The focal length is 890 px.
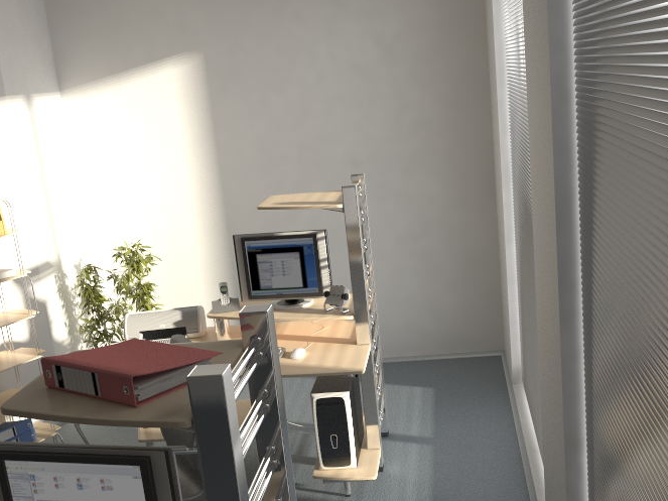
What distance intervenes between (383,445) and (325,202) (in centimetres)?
150

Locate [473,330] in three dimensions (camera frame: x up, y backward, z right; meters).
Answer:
(-0.58, -6.50, 1.02)

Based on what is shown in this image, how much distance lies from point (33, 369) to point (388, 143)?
9.19 feet

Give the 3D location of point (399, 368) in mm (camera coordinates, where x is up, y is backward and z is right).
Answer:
(-856, -6438, 475)

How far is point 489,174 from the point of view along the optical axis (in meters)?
6.25

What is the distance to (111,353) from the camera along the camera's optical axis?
214 centimetres

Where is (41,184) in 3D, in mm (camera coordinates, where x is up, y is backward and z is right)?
(425, -6089, -1918)

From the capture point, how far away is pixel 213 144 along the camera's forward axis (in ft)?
21.1

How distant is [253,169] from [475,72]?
1695mm

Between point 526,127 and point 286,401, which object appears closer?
point 526,127

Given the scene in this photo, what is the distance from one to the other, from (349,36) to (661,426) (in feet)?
16.0

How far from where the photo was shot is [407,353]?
260 inches

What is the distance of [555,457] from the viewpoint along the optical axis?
3.15 metres

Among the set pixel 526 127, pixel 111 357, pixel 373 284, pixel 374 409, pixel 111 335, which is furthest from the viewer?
pixel 111 335

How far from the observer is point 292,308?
16.0ft

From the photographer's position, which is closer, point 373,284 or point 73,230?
point 373,284

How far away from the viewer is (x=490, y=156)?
6.23 meters

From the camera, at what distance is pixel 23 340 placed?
19.2 feet

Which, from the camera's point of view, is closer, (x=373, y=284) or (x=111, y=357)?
(x=111, y=357)

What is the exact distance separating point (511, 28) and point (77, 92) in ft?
10.4

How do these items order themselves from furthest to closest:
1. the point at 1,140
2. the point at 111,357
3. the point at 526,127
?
the point at 1,140
the point at 526,127
the point at 111,357

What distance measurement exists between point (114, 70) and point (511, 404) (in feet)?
11.7

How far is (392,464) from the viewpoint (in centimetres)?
487
